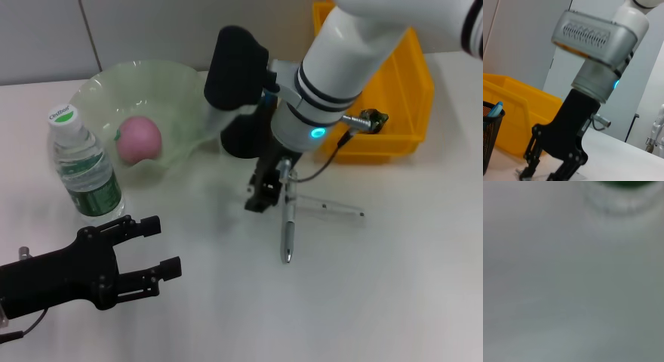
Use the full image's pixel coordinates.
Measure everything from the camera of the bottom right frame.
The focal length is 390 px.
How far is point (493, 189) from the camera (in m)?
0.256
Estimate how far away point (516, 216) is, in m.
0.252
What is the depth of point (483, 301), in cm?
23.5
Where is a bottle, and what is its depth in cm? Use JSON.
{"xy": [623, 184], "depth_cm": 21.9}
